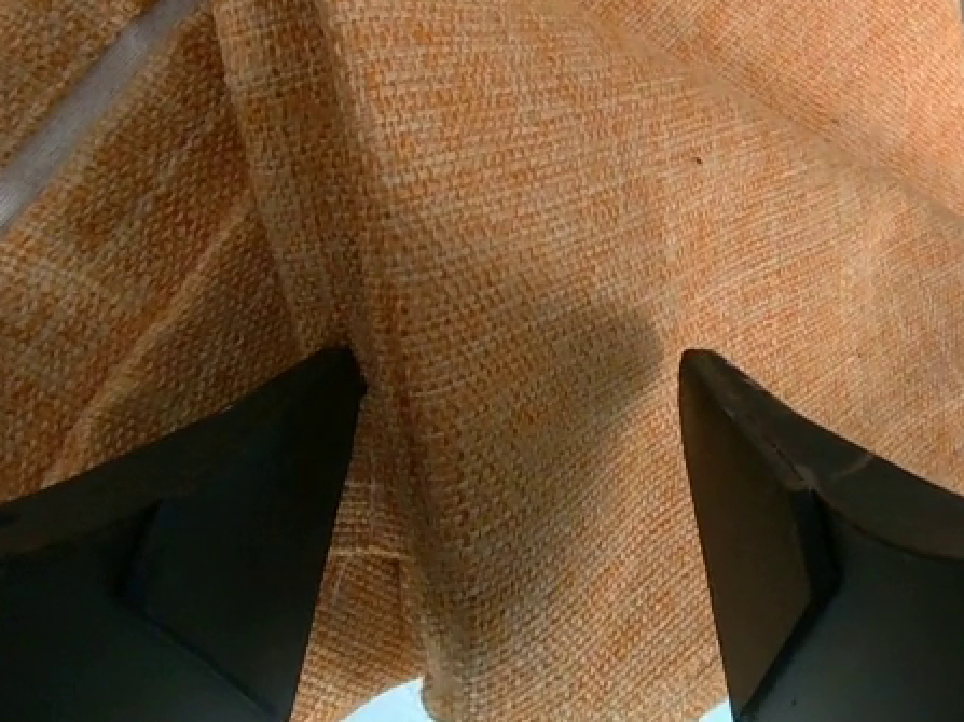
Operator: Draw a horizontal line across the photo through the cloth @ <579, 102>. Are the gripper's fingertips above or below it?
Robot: Below
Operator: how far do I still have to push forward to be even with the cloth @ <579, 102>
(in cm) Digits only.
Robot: 1.8
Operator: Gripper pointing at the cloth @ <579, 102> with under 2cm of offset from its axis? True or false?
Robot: False
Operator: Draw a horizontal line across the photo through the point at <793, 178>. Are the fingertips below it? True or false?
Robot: True
